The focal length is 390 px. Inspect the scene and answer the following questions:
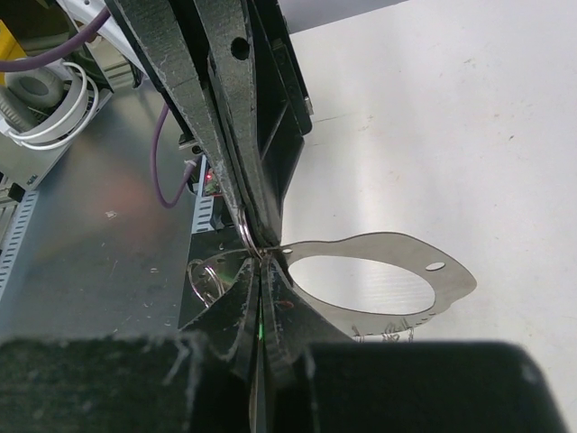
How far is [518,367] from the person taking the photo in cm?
3.3

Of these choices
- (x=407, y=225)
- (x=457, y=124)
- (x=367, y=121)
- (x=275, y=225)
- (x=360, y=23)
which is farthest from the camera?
(x=360, y=23)

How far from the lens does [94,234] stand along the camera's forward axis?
581mm

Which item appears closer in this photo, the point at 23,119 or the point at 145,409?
the point at 145,409

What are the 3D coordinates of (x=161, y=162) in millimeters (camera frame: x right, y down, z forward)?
(-203, -86, 610)

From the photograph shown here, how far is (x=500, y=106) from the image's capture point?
474mm

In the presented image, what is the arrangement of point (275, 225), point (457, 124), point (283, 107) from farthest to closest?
point (457, 124), point (283, 107), point (275, 225)

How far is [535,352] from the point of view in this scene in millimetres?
348

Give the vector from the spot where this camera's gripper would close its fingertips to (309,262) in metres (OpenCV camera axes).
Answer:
(0.034, 0.033, 0.302)

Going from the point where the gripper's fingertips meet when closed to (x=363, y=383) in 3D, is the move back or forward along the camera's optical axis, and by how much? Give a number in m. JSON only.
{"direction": "back", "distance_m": 0.118}

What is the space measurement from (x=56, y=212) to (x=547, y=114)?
2.352ft

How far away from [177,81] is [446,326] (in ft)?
1.092

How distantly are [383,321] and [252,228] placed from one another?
267 mm

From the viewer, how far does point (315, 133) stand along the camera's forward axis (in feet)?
1.772

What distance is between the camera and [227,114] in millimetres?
163

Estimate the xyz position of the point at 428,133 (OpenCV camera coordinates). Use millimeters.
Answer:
(170, -101, 486)

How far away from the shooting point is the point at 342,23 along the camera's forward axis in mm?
635

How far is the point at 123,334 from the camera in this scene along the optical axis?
48.1 cm

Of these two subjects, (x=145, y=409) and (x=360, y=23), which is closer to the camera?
(x=145, y=409)

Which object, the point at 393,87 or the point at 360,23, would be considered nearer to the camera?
the point at 393,87

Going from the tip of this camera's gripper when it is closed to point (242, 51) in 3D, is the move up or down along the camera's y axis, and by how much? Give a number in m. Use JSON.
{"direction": "up", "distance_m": 0.089}

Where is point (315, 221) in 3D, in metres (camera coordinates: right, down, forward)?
(0.031, 0.006, 0.475)

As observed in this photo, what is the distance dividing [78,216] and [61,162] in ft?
0.510

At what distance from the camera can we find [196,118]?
0.165 meters

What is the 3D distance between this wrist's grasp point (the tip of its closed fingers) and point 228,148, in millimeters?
52

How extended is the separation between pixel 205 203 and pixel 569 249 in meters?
0.418

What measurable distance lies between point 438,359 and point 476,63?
0.574 metres
